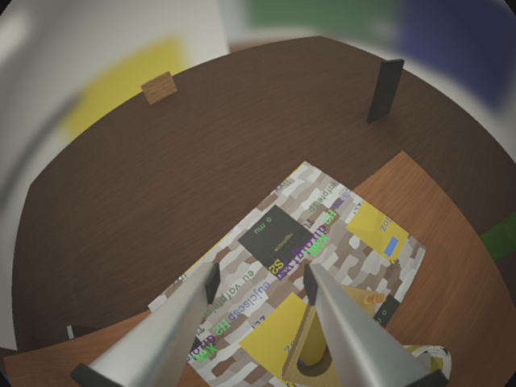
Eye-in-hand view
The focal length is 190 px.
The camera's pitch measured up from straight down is 33 degrees.
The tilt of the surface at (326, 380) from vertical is 90 degrees.
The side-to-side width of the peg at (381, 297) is 1.1 centimetres.
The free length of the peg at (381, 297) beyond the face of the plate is 4.3 centimetres.
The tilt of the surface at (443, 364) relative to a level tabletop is 87 degrees.
